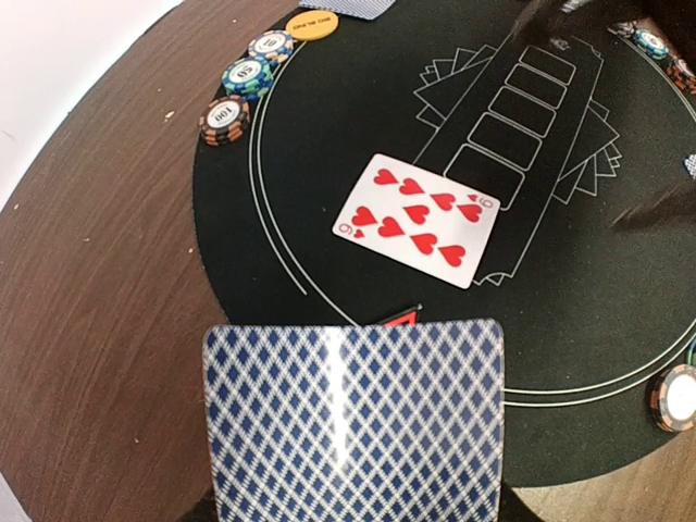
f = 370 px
- farther one between the spot at 114,26 and the spot at 358,134: the spot at 114,26
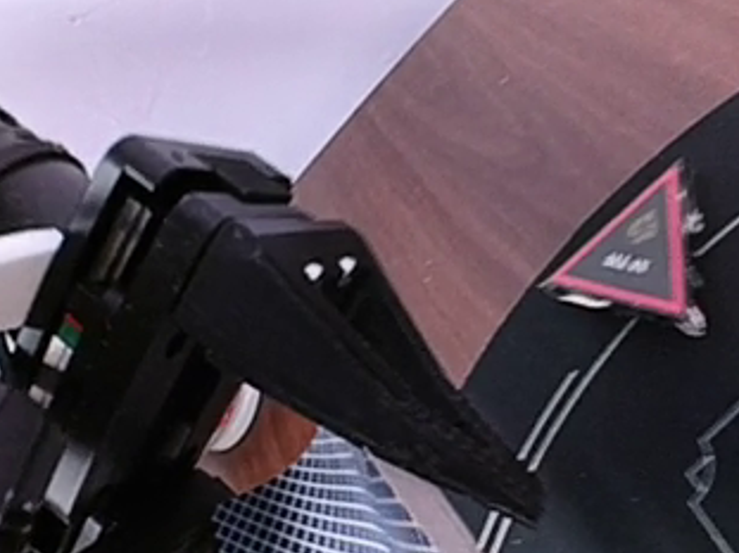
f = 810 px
- farther one between the spot at 371,392 and the spot at 438,326: the spot at 438,326
